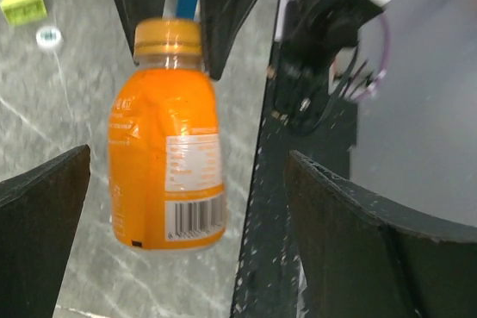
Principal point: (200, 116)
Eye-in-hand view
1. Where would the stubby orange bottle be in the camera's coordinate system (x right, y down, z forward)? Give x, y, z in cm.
[-1.7, 1.3, 15.8]
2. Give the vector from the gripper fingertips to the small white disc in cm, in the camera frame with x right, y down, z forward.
[-17.6, -11.4, 25.5]
